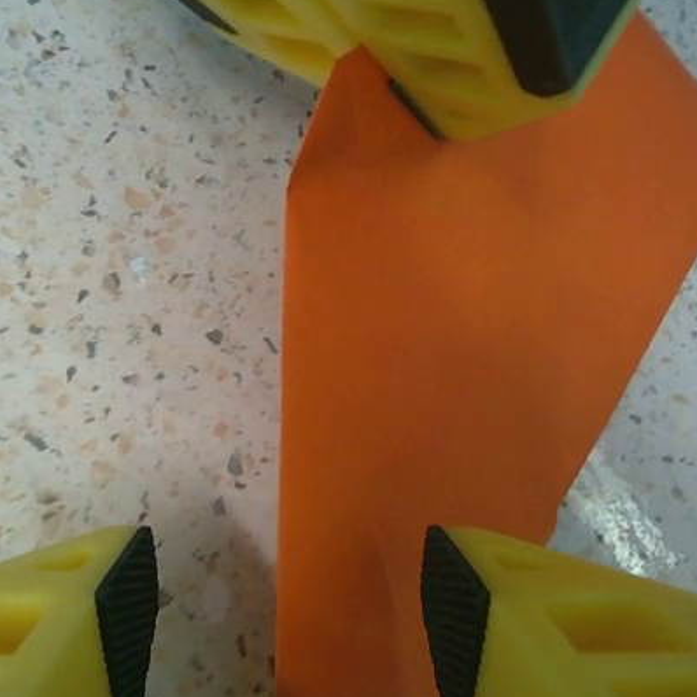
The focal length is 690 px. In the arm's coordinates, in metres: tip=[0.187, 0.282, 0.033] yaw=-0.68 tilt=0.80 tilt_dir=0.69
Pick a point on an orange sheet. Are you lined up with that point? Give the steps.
Orange sheet: at (480, 289)
Going straight down, the gripper lands at: (258, 555)
Gap right in the picture ≈ 0.040 m
Gap up in the picture ≈ 0.046 m
Picture right, in the arm's axes = (cos(yaw), sin(yaw)) = (cos(-0.68), sin(-0.68)) = (0.778, -0.629)
Picture up, in the arm's axes = (-sin(yaw), cos(yaw)) = (0.629, 0.778)
Move = gap right × picture right + gap up × picture up = 0.040 × (0.778, -0.629) + 0.046 × (0.629, 0.778) = (0.060, 0.011) m
Goal = tip + move = (0.187, 0.282) + (0.060, 0.011) = (0.247, 0.293) m
Distance to move = √(0.060² + 0.011²) = 0.061 m
Lined up (within 0.02 m)? 0.061 ≥ 0.02, so no
